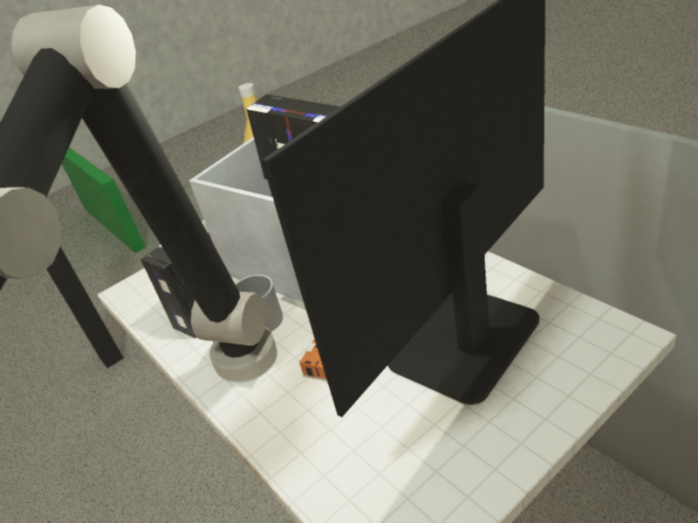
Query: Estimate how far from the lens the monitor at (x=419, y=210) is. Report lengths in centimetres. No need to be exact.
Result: About 76 centimeters.
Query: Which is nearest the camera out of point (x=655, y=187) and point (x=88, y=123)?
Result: Point (x=88, y=123).
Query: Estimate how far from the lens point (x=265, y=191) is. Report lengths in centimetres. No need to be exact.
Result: About 127 centimeters.
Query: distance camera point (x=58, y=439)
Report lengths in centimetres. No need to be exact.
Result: About 219 centimeters.
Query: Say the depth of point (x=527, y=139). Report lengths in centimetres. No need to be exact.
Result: About 96 centimeters.
